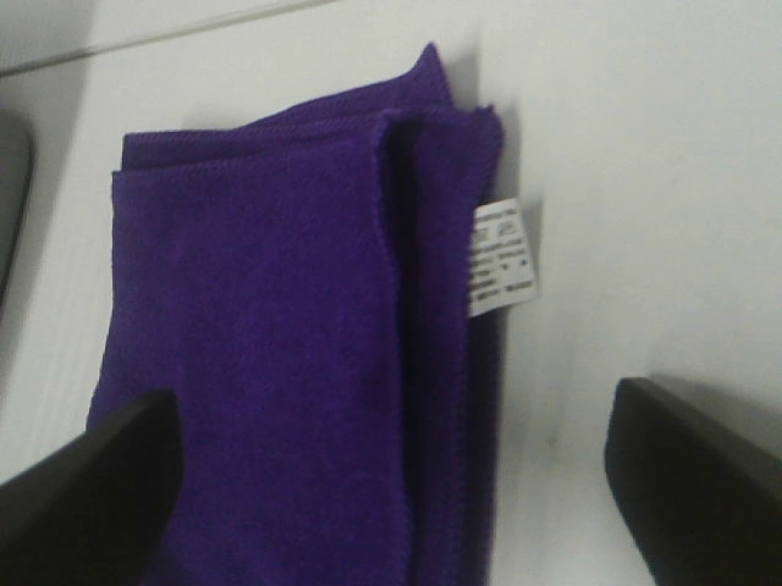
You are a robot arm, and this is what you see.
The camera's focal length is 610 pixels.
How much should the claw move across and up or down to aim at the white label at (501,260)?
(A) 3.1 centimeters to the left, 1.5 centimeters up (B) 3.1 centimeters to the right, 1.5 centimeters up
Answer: B
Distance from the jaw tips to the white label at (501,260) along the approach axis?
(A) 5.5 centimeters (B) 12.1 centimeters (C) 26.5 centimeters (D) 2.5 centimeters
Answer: A
